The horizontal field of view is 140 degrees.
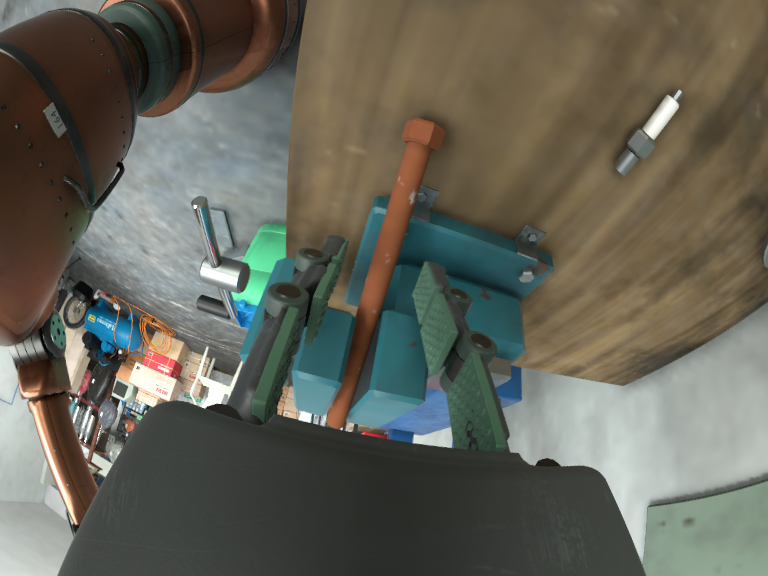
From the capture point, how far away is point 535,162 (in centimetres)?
19.3

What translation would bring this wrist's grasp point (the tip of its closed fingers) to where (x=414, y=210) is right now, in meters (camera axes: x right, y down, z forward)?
(0.025, -0.057, 0.068)

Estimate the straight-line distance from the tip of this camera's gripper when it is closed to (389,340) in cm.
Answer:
4.3

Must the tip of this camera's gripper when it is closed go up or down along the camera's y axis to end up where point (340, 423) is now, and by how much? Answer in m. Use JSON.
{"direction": "down", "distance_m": 0.112}

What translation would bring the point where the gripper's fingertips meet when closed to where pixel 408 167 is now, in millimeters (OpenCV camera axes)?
(16, -70, 10)

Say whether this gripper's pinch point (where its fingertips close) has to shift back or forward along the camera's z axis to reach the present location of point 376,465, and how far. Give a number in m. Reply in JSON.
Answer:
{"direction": "back", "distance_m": 0.128}

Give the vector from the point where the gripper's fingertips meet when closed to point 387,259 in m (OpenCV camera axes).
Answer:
(0.004, -0.015, 0.026)

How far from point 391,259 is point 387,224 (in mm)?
22

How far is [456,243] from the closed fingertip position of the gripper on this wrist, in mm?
103

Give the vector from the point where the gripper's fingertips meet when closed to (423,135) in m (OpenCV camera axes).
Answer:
(0.025, -0.087, 0.000)

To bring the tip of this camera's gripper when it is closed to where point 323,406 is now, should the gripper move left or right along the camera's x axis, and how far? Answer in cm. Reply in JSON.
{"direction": "left", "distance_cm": 4.5}

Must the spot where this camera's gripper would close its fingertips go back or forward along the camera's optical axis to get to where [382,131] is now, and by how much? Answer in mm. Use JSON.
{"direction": "forward", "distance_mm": 26}

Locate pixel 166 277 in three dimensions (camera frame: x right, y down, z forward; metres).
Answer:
(-1.852, -0.089, 2.244)

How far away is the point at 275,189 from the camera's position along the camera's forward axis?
4.440 feet

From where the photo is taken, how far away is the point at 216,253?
0.743 ft

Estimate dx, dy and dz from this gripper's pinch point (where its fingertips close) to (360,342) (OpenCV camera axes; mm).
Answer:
(-15, 40, 44)

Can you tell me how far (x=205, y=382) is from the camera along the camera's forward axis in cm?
343.6

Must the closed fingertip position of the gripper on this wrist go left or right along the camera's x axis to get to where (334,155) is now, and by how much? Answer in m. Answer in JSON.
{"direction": "left", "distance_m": 0.035}

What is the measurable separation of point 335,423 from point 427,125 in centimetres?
22.6
